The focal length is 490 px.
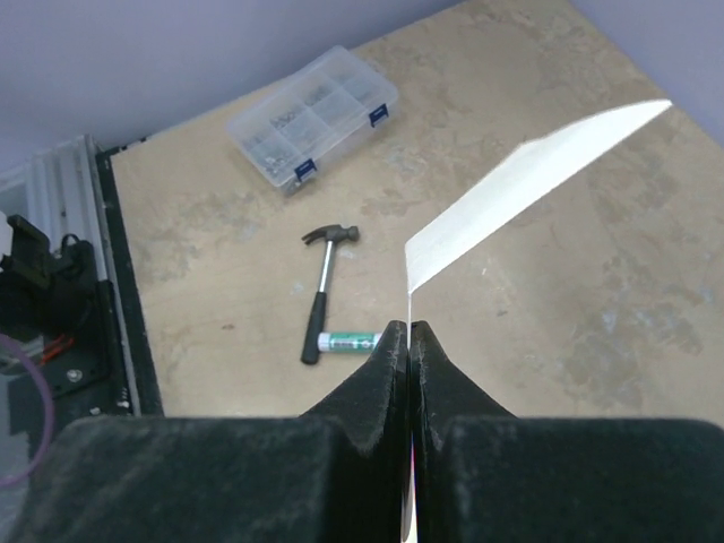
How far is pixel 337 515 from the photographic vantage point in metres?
0.039

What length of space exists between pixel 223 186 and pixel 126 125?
222 millimetres

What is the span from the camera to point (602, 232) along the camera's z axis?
1.717ft

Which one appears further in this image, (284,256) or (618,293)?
(284,256)

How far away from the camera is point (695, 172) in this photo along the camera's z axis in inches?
20.85

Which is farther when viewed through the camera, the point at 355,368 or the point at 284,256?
the point at 284,256

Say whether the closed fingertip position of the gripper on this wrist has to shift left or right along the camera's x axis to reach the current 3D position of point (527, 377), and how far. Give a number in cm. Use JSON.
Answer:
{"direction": "right", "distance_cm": 15.1}

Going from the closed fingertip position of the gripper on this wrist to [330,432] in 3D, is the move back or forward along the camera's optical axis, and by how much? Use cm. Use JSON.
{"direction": "back", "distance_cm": 11.0}

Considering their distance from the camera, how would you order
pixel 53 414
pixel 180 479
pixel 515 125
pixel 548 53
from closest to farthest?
1. pixel 180 479
2. pixel 53 414
3. pixel 515 125
4. pixel 548 53

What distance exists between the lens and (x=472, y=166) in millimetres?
602

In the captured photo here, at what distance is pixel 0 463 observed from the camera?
0.558 meters

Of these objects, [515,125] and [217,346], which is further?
[515,125]

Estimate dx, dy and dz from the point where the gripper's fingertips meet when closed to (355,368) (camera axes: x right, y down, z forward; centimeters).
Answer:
(-1.9, 7.3, 37.1)

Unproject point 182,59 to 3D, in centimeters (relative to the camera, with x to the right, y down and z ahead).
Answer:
(-25.0, -29.8, 72.0)

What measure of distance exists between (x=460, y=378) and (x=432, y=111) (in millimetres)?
606

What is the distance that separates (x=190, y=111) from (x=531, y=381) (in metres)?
0.643

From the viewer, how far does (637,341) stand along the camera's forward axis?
0.462 metres

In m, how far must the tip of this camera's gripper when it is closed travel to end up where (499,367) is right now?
0.365

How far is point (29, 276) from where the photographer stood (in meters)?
0.511

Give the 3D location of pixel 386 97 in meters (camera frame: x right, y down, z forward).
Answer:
(0.032, -0.221, 0.628)

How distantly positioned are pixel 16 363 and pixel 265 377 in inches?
11.92

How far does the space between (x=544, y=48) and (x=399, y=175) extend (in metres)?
0.288

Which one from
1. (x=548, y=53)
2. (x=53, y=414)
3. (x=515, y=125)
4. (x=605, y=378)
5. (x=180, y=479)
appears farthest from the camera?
(x=548, y=53)

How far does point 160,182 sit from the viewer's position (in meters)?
0.706

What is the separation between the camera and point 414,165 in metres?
0.622

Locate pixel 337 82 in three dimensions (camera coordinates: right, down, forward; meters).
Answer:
(-0.031, -0.252, 0.662)

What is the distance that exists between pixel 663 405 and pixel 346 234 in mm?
377
